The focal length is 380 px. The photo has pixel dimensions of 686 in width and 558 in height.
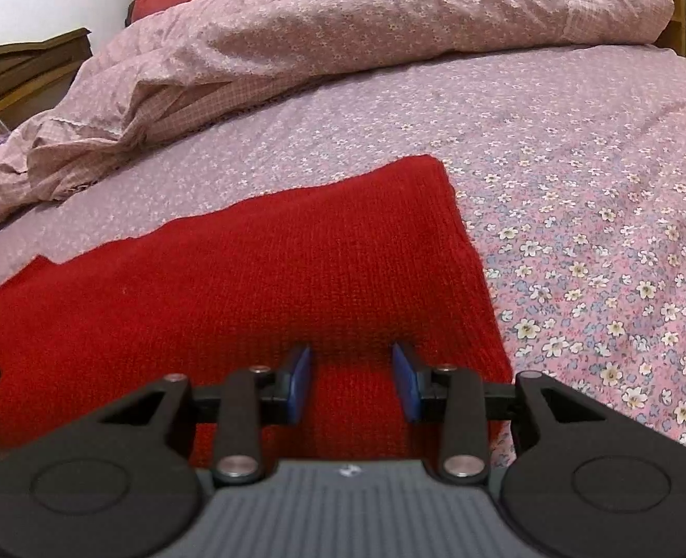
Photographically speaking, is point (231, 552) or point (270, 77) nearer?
point (231, 552)

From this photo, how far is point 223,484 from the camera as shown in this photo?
54mm

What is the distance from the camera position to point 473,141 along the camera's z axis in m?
0.311

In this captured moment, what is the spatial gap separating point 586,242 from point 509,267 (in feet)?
0.170

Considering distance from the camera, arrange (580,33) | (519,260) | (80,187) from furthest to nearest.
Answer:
1. (80,187)
2. (580,33)
3. (519,260)

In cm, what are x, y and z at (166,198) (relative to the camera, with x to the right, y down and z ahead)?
(-20.9, -9.3, 41.8)

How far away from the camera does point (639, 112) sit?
282 millimetres

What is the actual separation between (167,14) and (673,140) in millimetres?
1346

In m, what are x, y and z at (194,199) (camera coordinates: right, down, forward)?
(-0.162, -0.085, 0.394)

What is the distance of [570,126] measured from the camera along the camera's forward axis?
0.292 m

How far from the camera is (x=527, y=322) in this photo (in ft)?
0.561

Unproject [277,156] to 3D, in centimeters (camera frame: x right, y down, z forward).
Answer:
(-7.1, -13.3, 40.4)

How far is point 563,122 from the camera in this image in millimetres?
300

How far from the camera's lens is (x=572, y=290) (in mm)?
173

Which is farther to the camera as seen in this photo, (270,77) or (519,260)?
(270,77)

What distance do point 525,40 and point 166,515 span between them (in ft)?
2.237

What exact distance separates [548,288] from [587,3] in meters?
0.603

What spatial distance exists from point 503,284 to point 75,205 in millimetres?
654

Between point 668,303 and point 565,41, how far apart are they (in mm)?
567

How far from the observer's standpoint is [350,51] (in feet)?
1.695

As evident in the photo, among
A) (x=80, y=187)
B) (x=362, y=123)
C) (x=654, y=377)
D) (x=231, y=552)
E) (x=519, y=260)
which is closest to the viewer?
(x=231, y=552)

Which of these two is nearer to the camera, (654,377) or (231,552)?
(231,552)

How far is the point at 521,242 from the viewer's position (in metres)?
0.207
